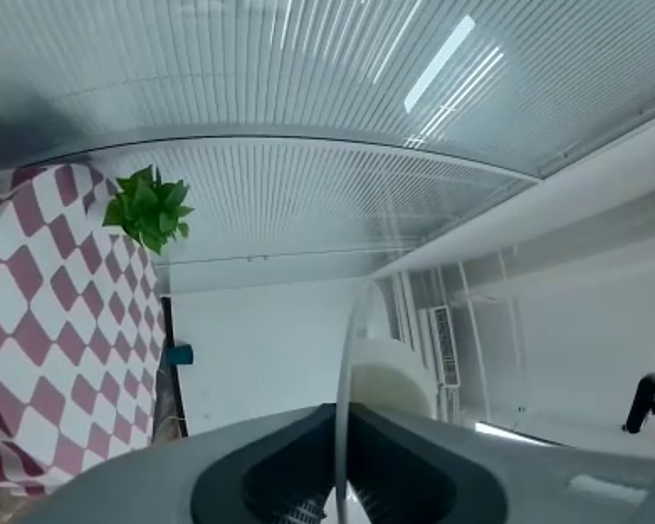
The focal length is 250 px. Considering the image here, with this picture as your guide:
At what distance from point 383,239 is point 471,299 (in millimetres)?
1575

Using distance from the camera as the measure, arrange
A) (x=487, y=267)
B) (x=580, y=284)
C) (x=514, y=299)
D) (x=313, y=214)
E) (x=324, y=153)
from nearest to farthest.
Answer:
(x=324, y=153)
(x=313, y=214)
(x=580, y=284)
(x=514, y=299)
(x=487, y=267)

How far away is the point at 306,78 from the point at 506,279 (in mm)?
2531

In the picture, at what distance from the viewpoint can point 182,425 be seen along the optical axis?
214.6cm

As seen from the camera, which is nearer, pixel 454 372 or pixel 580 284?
pixel 580 284

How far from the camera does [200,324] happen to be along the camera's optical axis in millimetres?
2458

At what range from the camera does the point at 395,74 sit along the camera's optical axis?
47.6cm

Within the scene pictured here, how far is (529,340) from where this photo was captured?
1.884 meters

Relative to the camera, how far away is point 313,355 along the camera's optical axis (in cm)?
272.4

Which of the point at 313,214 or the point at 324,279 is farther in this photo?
the point at 324,279

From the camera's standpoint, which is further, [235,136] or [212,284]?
[212,284]

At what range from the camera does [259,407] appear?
8.011 ft

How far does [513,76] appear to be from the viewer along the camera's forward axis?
1.469ft

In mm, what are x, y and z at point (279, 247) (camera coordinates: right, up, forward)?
(-289, 88, 1519)

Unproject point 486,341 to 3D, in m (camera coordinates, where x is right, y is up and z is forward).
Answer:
(1.726, -0.853, 2.359)

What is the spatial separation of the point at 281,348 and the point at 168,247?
1778mm

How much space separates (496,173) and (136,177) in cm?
119.8

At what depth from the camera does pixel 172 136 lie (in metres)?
0.548

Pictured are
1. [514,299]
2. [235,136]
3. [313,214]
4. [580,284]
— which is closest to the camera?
[235,136]

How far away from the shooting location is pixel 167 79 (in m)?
0.400

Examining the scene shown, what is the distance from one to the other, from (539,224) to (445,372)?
67.54 inches

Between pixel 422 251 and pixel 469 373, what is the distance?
169.5 cm

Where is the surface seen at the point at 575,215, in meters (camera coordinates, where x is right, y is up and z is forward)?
(1.860, 0.397, 1.416)
